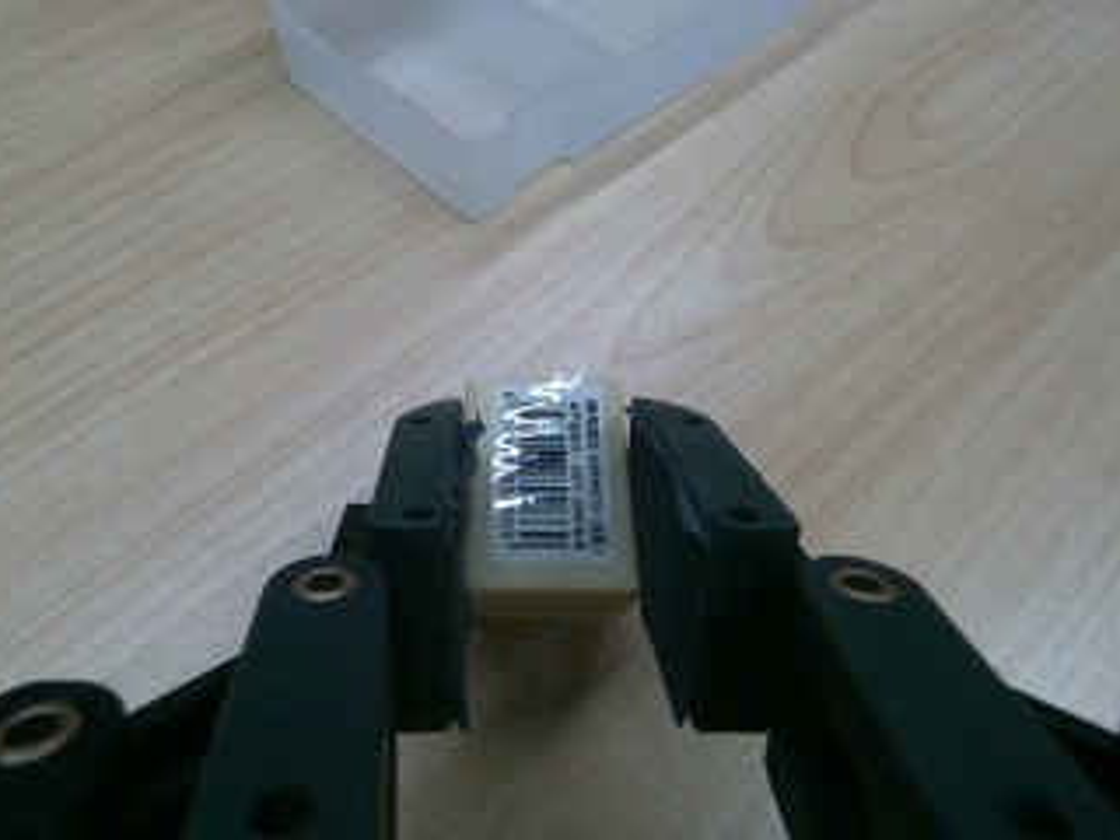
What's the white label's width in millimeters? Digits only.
15
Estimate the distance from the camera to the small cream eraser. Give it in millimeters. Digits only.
90
